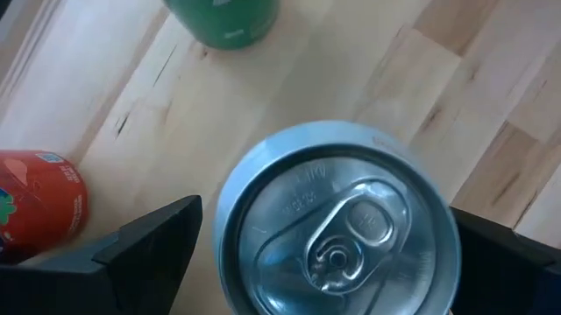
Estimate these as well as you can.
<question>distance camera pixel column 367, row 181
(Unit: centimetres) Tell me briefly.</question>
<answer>Roughly 6.7 cm.</answer>
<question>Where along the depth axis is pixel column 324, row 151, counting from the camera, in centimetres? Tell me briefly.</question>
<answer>6.6 cm, roughly.</answer>
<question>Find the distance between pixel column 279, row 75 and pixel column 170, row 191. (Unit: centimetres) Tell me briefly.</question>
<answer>Best guess: 10.4 cm.</answer>
